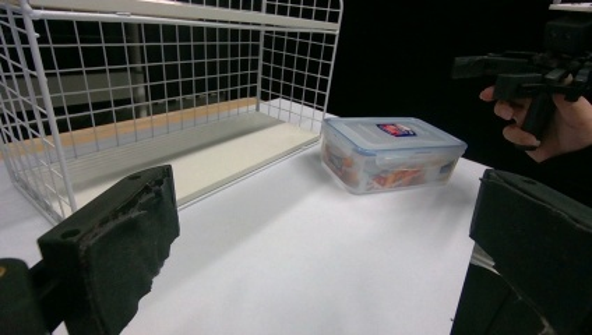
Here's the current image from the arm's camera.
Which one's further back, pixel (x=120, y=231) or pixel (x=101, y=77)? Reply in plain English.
Farther: pixel (x=101, y=77)
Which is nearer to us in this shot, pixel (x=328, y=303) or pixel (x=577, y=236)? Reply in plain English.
Closer: pixel (x=577, y=236)
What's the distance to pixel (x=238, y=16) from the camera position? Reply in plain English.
Somewhere near 30.5 cm.
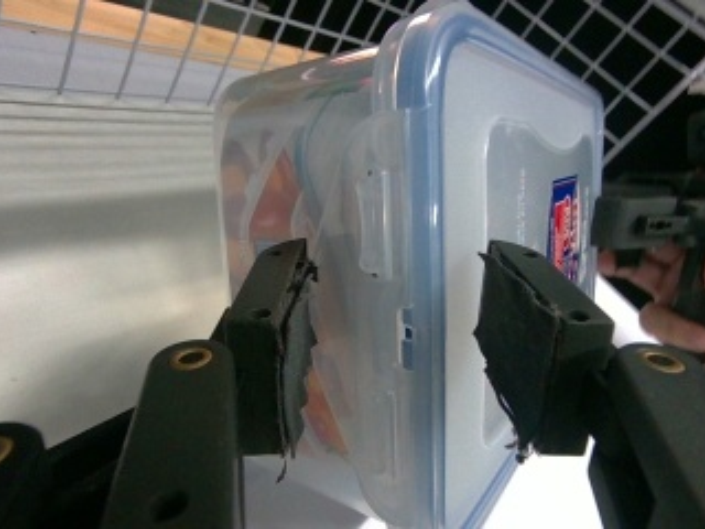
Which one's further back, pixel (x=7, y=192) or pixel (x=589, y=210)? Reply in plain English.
Farther: pixel (x=589, y=210)
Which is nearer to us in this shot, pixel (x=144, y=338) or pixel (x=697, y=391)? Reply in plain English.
Closer: pixel (x=697, y=391)
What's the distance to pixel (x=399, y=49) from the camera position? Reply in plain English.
Somewhere near 8.9 cm.
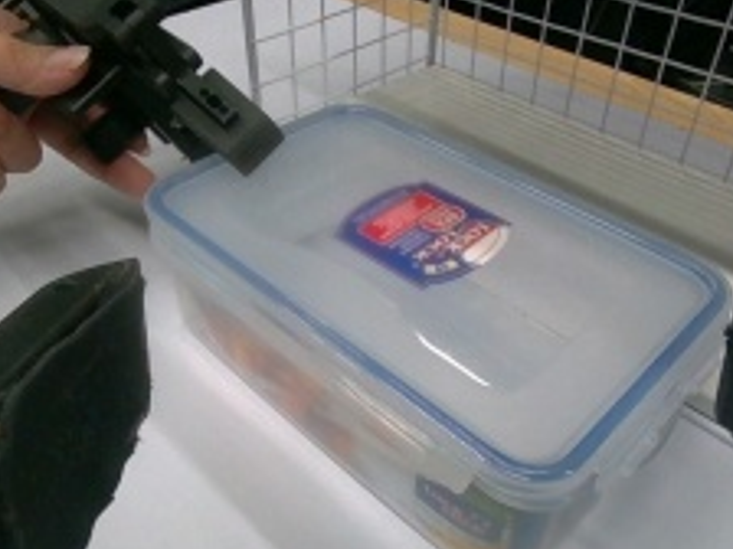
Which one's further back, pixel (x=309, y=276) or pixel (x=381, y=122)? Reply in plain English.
Farther: pixel (x=381, y=122)
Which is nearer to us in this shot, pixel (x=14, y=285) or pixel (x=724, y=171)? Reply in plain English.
Closer: pixel (x=14, y=285)
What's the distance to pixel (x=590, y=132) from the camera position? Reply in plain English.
Somewhere near 43.0 cm.
